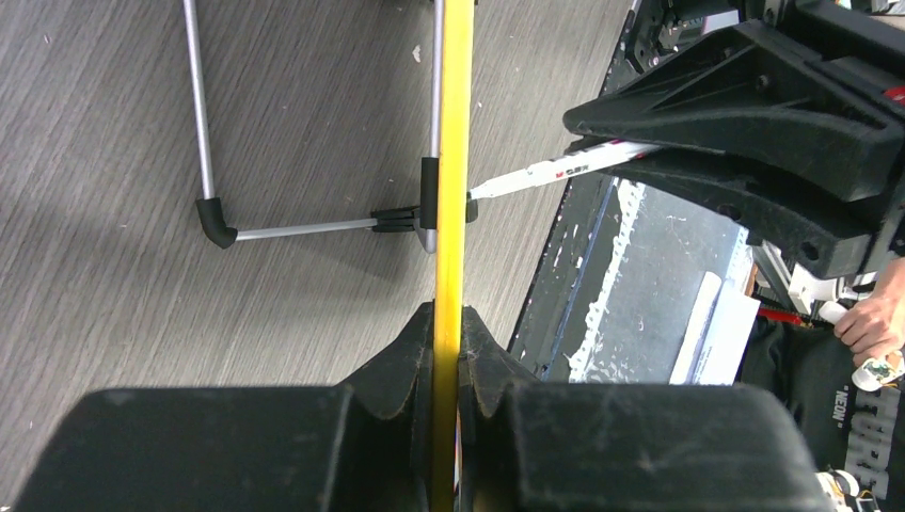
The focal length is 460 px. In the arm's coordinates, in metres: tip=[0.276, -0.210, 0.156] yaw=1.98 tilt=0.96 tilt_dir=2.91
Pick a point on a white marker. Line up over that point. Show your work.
White marker: at (617, 152)
Going straight down, the gripper lands at: (281, 260)
Error right in the picture ≈ 0.097 m
Error up in the picture ≈ 0.055 m
Picture right, in the arm's axes = (cos(yaw), sin(yaw)) = (cos(1.98), sin(1.98)) = (-0.398, 0.917)
Picture up, in the arm's axes = (-sin(yaw), cos(yaw)) = (-0.917, -0.398)
Move = error right · picture right + error up · picture up = 0.097 · (-0.398, 0.917) + 0.055 · (-0.917, -0.398) = (-0.089, 0.067) m
Goal = tip + move = (0.276, -0.210) + (-0.089, 0.067) = (0.187, -0.143) m
Length of the move = √((-0.089)² + 0.067²) = 0.111 m
Lined up already (within 0.02 m)? 0.111 ≥ 0.02, so no
